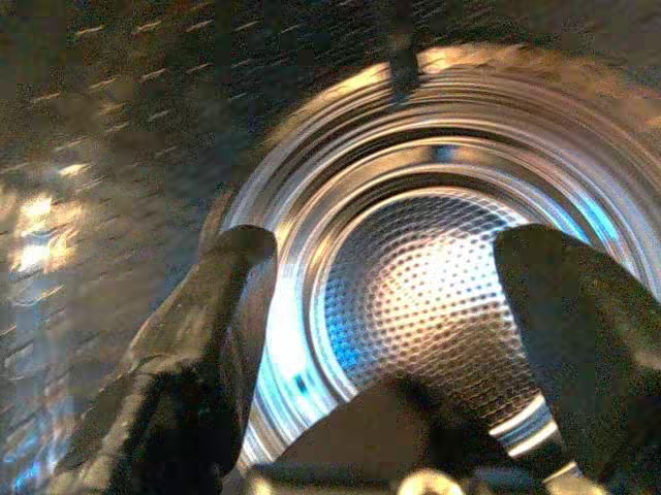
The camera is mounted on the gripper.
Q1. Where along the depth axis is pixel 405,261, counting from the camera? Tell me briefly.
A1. Maybe 21.6 in.

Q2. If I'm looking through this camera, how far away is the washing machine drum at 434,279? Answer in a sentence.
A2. The washing machine drum at 434,279 sits about 21.4 in away.

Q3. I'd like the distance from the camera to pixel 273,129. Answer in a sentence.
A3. Pixel 273,129 sits about 20.8 in away.

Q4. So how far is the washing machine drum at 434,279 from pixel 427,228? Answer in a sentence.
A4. The distance is about 2.7 in.

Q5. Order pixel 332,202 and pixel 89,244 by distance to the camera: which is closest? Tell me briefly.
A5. Pixel 89,244, it seems.

